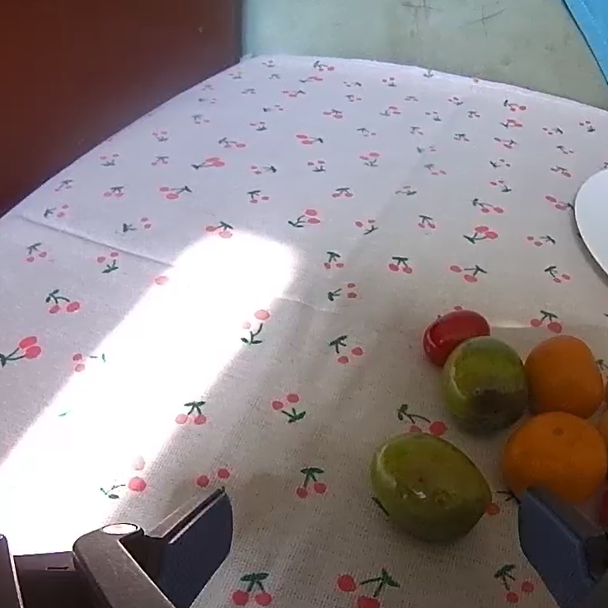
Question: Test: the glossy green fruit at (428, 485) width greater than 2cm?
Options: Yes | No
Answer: Yes

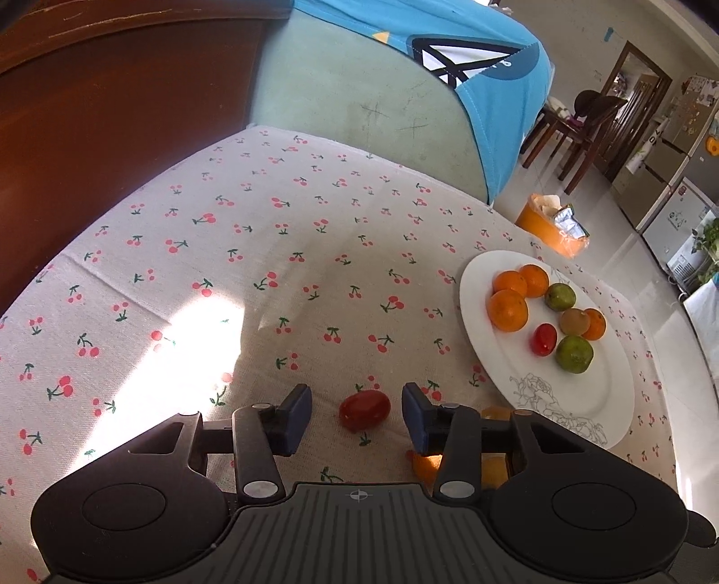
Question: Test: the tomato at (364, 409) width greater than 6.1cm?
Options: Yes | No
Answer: No

